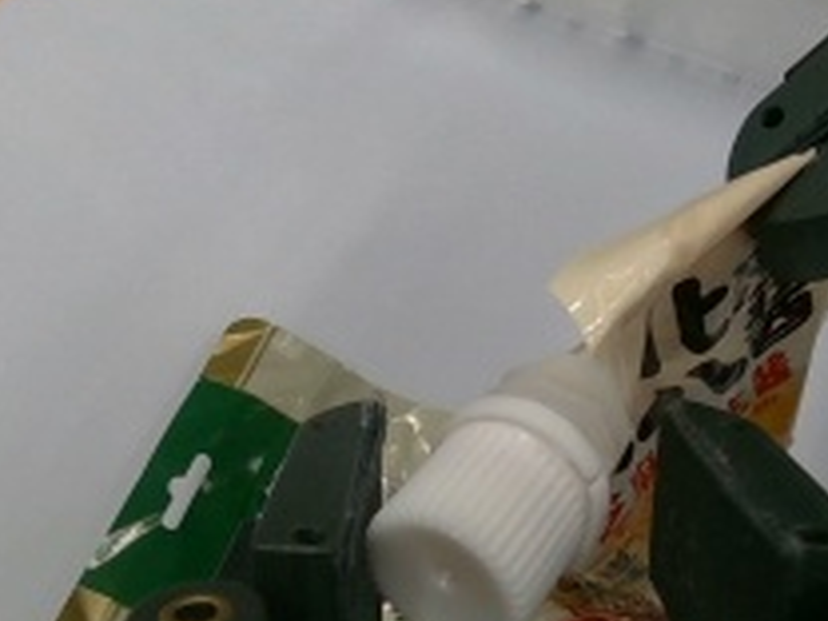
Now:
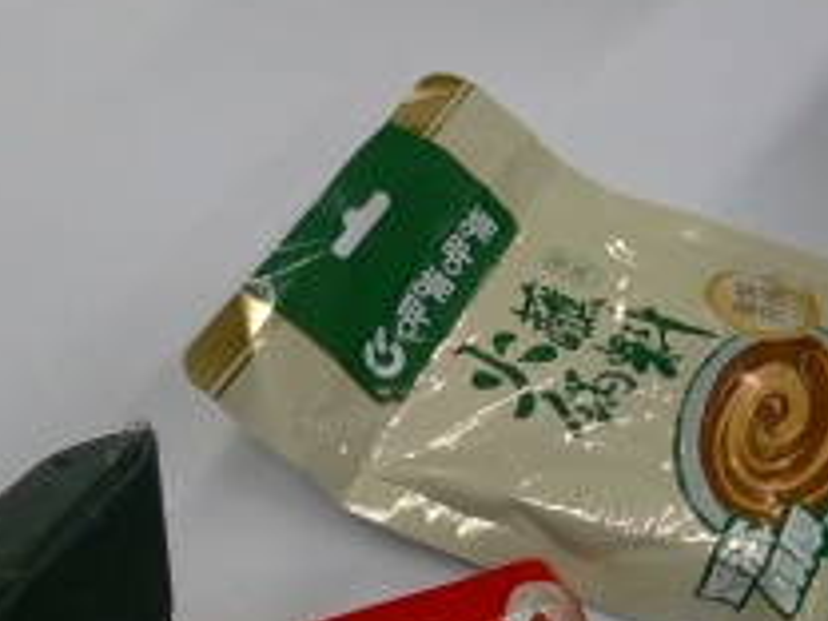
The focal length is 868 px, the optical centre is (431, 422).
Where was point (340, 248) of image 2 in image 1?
[169, 519]
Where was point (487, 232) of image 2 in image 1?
hidden
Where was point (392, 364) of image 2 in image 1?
hidden
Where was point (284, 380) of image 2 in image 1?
out of view
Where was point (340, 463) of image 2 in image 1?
out of view
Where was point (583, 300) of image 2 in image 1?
hidden
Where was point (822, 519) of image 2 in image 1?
out of view
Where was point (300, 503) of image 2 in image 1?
out of view
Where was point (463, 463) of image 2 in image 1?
out of view
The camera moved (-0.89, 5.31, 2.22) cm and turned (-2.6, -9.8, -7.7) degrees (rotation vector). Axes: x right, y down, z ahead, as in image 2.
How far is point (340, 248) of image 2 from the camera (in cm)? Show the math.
Match in image 1: (169, 519)
Lens distortion: small
With the camera's turn undone = (169, 519) rotated by (2.6, 9.8, 7.7) degrees = (317, 452)
Shift in y = 452 − 248 = 204 px
Pixels from centre = 452 − 422 = 30 px
Depth = (focal length × move down − pixels from centre × move ahead) / shift = (868 × 5.31 − 30 × 2.22) / 204 = (4609.08 − 66.6) / 204 = 4542.48 / 204 = 22.3 cm
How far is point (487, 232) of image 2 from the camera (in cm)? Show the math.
Match in image 1: hidden, so can't triangulate
Depth ≈ 24.5 cm
